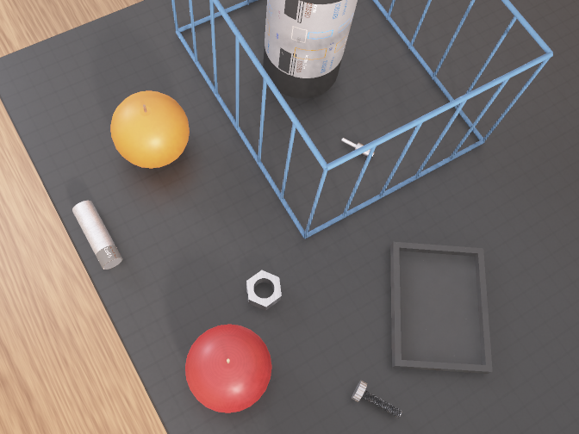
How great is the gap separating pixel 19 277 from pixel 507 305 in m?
1.021

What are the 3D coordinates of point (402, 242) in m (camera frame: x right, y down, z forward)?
(0.116, 0.026, 0.624)

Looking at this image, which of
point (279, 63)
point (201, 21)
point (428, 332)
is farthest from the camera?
point (201, 21)

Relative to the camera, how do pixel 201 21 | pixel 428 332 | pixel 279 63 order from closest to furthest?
pixel 428 332, pixel 279 63, pixel 201 21

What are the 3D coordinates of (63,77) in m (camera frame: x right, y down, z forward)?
(-0.252, -0.156, 0.678)

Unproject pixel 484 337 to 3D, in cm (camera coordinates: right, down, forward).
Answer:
(19.0, 11.7, 59.4)

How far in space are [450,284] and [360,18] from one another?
341 millimetres

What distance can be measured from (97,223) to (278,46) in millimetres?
255

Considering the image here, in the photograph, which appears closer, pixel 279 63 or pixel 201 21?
pixel 279 63

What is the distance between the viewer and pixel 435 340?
1.965 ft

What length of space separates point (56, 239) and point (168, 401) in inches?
33.53

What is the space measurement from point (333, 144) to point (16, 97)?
1.150ft

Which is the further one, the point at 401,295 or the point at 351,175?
the point at 351,175

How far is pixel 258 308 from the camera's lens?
1.966 feet

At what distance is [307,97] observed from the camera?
0.691 meters

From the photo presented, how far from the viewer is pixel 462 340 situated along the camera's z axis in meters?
0.601

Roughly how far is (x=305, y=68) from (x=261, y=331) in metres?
0.274

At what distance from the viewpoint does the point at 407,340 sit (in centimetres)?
59.7

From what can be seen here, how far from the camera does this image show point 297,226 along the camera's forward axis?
629 mm

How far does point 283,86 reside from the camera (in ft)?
2.228

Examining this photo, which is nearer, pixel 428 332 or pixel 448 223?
pixel 428 332

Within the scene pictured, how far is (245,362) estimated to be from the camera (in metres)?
0.512

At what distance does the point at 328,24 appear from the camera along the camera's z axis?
1.894 feet
